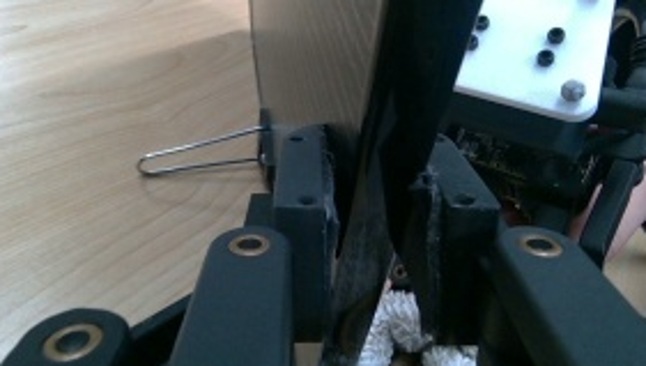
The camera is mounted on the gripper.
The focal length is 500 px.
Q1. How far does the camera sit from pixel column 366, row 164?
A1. approx. 0.088 m

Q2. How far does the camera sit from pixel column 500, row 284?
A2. approx. 0.072 m

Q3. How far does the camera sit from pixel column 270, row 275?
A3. approx. 0.068 m

